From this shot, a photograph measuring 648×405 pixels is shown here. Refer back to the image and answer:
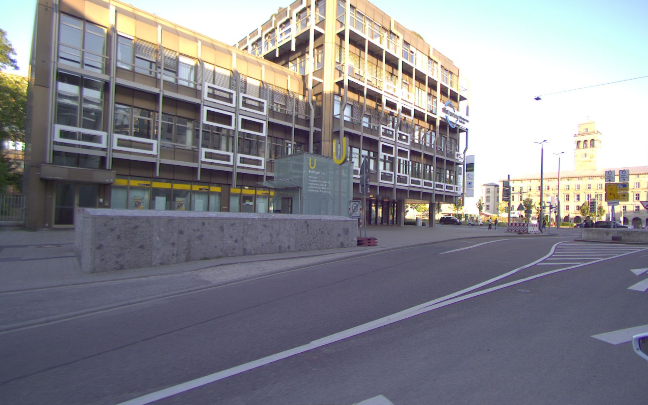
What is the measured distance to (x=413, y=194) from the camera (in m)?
37.0

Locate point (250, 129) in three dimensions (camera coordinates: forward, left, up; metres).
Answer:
(24.27, 5.57, 5.30)

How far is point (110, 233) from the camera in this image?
300 inches

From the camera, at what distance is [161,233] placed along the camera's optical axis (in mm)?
8359

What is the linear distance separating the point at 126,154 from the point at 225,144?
6811 mm

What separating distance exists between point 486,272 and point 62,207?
81.0 feet

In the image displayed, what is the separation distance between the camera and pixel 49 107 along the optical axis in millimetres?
16448

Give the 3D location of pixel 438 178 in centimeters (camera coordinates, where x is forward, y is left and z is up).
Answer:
(4085, -1381, 316)

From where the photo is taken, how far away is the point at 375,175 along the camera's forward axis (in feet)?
100

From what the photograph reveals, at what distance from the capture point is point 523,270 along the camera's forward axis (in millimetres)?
7752

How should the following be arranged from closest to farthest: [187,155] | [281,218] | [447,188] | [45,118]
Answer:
[281,218]
[45,118]
[187,155]
[447,188]

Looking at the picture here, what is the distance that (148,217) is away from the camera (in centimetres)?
817

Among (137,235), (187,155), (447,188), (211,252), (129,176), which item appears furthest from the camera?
(447,188)

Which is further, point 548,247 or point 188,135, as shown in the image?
point 188,135

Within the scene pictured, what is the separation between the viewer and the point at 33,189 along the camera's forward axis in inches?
666

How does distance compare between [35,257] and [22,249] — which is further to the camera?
[22,249]

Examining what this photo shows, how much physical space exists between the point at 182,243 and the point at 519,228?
36669mm

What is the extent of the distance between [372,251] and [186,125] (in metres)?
17.4

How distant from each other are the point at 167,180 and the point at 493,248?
19.1 metres

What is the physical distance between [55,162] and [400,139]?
26.9m

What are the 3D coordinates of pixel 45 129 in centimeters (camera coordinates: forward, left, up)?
(1718, 1455, 374)

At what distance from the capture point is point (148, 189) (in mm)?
20695

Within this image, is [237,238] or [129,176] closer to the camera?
[237,238]
